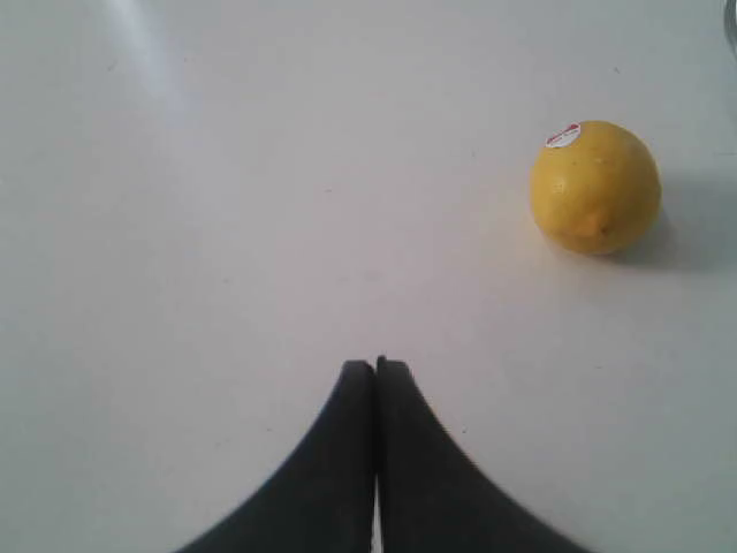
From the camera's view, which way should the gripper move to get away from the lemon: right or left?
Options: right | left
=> left
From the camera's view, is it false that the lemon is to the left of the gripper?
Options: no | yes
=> yes
